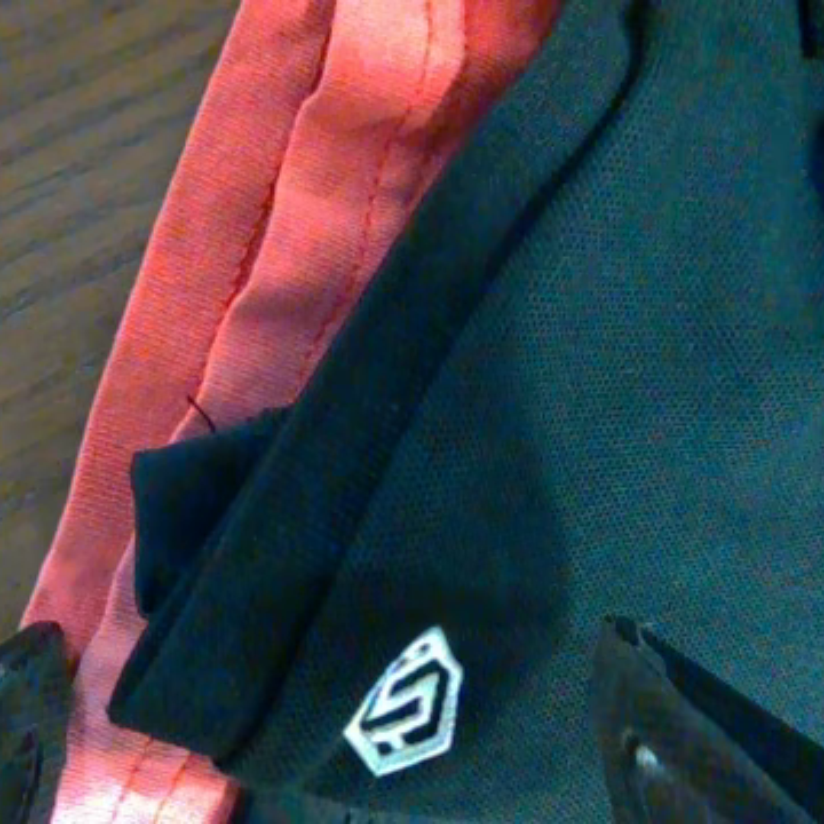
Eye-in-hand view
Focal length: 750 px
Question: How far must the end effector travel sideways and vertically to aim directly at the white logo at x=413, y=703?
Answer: 1.2 cm to the right / 0.6 cm down.

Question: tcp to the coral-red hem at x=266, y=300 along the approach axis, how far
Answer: Roughly 2.2 cm.

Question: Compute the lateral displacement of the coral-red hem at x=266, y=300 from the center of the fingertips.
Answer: 0.8 cm to the left.

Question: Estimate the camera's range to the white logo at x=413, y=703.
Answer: Roughly 10.0 cm.

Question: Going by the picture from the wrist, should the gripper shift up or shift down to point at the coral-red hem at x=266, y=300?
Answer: Up.

